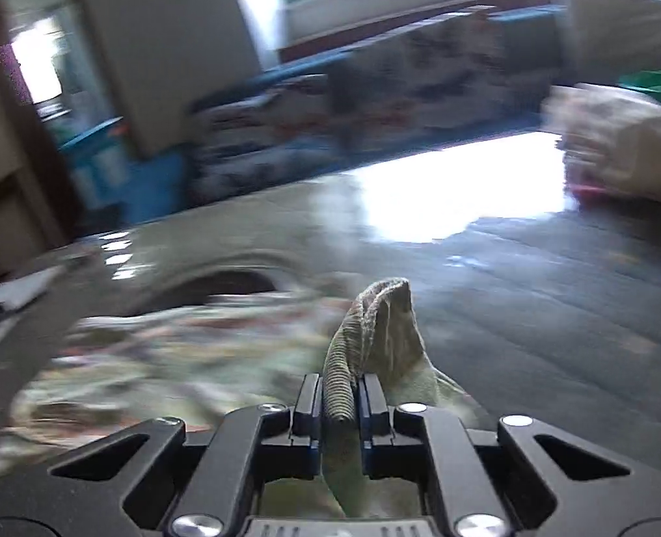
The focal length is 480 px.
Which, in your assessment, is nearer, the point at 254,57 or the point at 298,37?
the point at 254,57

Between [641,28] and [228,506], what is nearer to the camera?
[228,506]

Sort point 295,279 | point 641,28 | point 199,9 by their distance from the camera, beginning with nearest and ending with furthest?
point 295,279
point 641,28
point 199,9

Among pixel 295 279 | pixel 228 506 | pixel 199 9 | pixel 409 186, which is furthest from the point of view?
pixel 199 9

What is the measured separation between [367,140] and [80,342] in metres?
1.521

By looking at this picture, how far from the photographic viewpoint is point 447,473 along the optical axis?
70 millimetres

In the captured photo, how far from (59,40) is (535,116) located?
3.814 meters

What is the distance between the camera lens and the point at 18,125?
2309mm

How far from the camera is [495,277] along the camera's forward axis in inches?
14.50

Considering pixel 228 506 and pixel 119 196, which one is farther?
pixel 119 196

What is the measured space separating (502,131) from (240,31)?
121.7 centimetres

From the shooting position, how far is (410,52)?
169.5 centimetres

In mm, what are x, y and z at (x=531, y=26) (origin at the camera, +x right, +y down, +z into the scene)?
(789, -959, 1620)

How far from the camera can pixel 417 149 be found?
1643 millimetres

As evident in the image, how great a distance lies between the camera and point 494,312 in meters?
0.335

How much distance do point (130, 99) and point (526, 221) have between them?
222.9 centimetres

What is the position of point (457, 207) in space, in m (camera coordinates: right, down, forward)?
(0.131, -0.064, 0.489)

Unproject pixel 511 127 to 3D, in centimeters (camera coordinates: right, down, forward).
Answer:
(62.4, -49.0, 154.9)

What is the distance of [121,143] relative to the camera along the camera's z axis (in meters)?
3.609

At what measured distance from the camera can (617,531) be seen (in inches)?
1.91

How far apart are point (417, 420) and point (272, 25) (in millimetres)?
2495

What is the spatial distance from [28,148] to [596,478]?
3036mm

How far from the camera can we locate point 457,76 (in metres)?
1.662
